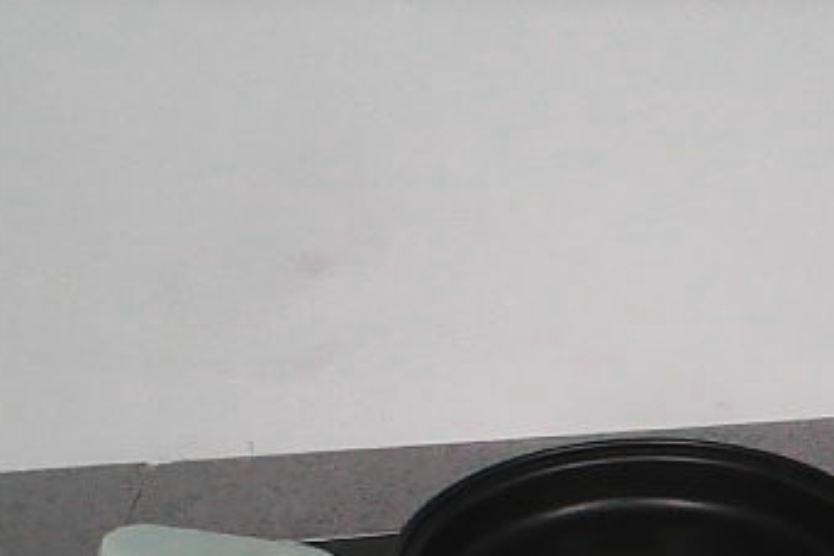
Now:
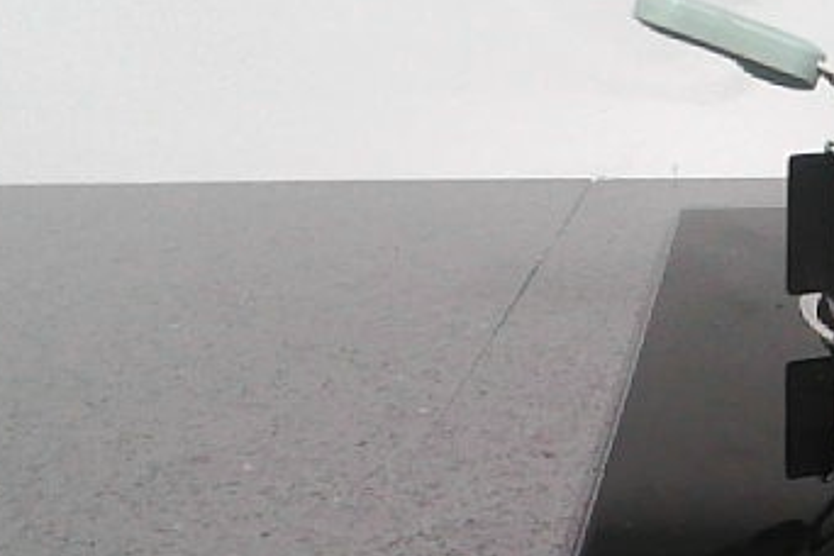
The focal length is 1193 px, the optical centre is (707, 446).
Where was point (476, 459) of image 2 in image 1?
out of view
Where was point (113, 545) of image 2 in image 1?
out of view
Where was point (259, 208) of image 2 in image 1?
out of view
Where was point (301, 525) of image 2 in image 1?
out of view
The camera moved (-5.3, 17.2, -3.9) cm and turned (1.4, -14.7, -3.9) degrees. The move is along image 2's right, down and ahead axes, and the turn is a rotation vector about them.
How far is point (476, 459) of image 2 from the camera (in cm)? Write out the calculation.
Match in image 1: out of view, so can't triangulate
Depth by eye ≈ 36.2 cm
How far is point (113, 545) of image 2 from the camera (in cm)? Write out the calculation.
Match in image 1: out of view, so can't triangulate
Depth by eye ≈ 31.7 cm
